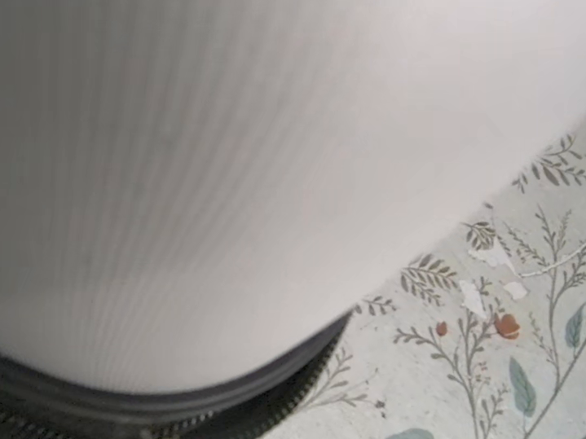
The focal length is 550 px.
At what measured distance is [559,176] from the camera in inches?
12.68

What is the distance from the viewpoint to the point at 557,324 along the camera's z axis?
282 millimetres

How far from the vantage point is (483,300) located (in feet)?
0.897

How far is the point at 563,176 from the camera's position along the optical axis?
12.72 inches

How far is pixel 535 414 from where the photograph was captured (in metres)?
0.257

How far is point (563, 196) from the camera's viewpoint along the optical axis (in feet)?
1.040

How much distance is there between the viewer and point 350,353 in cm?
23.8

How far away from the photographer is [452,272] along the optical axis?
0.274m
